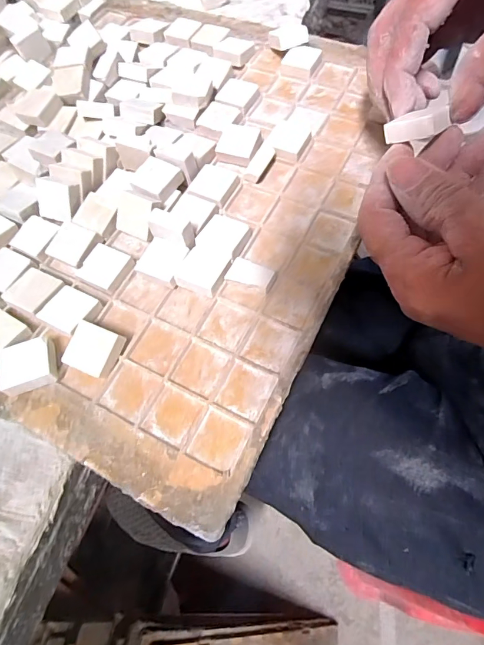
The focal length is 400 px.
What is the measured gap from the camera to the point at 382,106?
21.5 centimetres

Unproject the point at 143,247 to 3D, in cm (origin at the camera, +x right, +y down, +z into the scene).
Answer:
(-6.2, -4.9, 25.9)

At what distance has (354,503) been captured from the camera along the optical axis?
0.230 m

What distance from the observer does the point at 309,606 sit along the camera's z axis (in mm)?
706

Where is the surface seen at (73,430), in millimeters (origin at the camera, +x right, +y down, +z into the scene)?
(-86, 55, 212)

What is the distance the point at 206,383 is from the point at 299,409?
0.070 meters

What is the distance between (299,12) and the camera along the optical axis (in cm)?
35.2

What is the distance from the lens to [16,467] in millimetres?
218

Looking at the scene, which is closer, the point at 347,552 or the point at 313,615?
the point at 347,552

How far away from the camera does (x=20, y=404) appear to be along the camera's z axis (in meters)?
0.222

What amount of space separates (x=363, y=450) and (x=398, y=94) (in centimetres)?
19.7

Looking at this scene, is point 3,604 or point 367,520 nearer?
point 3,604

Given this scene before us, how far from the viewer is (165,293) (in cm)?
24.1

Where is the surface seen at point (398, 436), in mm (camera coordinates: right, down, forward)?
(91, 65, 226)

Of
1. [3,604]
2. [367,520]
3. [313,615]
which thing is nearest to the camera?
[3,604]

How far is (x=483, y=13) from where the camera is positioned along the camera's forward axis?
21.6 centimetres

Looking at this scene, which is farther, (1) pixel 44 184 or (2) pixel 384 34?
(1) pixel 44 184

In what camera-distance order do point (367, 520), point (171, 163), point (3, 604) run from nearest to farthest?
point (3, 604)
point (367, 520)
point (171, 163)

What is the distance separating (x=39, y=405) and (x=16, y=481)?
1.52 inches

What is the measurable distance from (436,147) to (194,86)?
0.633 feet

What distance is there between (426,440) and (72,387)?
0.659 ft

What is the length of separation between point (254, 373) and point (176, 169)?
14.1 cm

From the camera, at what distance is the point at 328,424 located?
240mm
